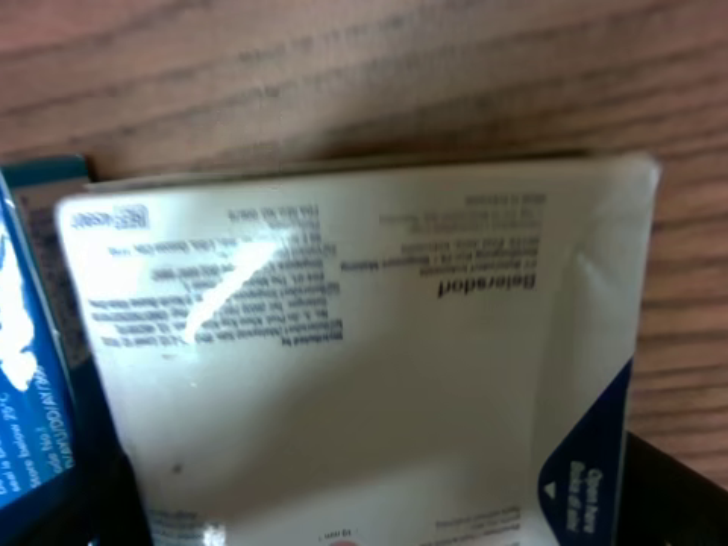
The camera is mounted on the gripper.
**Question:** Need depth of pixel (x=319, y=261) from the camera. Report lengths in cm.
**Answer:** around 6.2 cm

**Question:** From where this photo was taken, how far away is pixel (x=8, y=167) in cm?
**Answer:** around 8.2 cm

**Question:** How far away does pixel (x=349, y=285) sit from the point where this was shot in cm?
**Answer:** around 6.3 cm

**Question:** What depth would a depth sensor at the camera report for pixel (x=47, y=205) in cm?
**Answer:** around 8.9 cm

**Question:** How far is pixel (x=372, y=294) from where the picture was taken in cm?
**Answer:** around 6.4 cm

